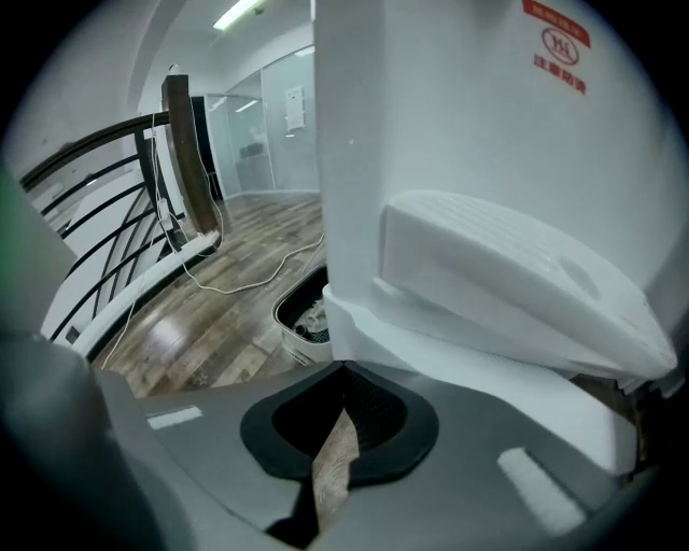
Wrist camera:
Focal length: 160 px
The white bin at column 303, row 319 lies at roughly 38.0 centimeters from the camera.
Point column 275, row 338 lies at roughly 48.7 centimeters from the camera.
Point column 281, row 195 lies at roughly 227.5 centimeters from the camera.
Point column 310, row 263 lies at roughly 80.0 centimeters from the camera.
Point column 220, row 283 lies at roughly 68.8 centimeters from the camera.
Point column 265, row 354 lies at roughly 44.3 centimeters from the camera.
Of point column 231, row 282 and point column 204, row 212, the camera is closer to point column 231, row 282.
